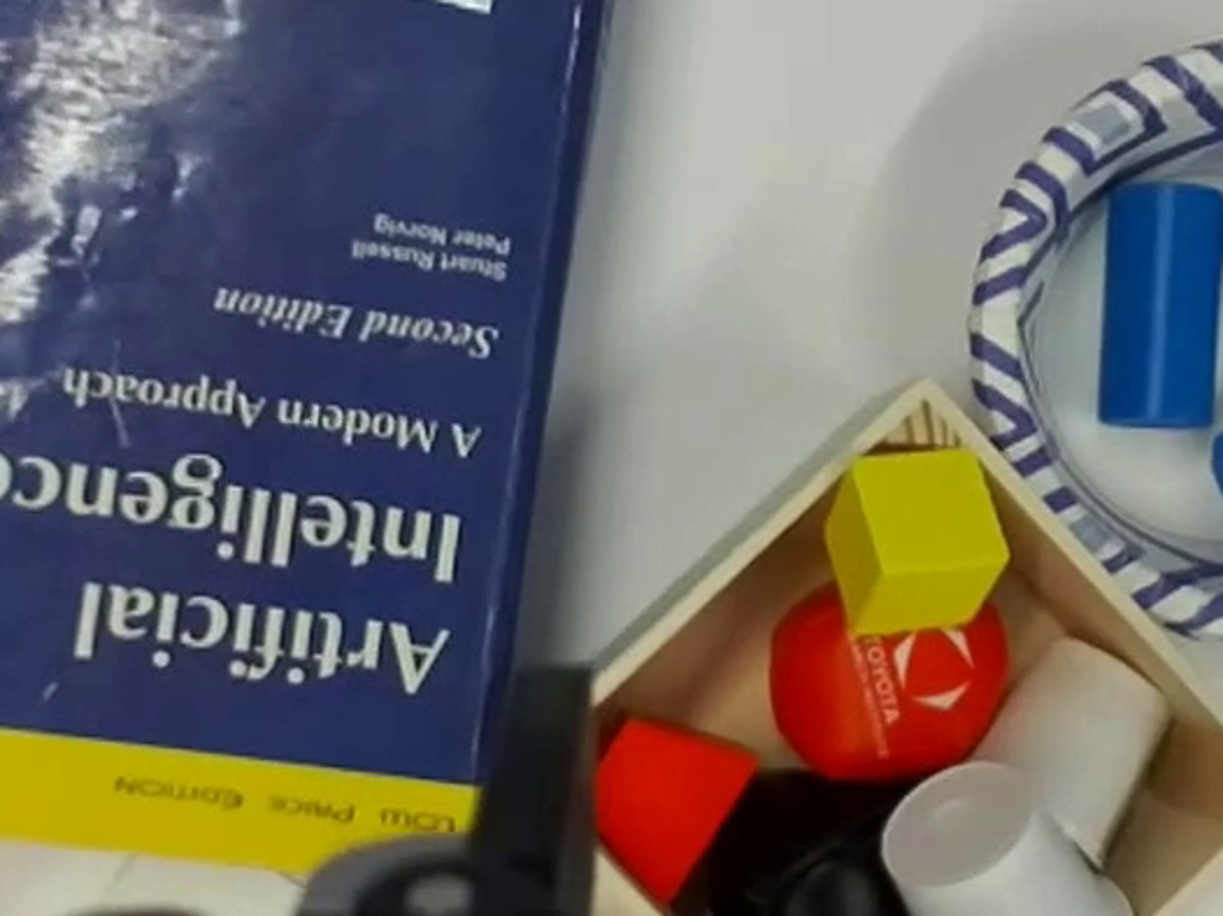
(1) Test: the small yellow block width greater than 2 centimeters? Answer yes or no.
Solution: yes
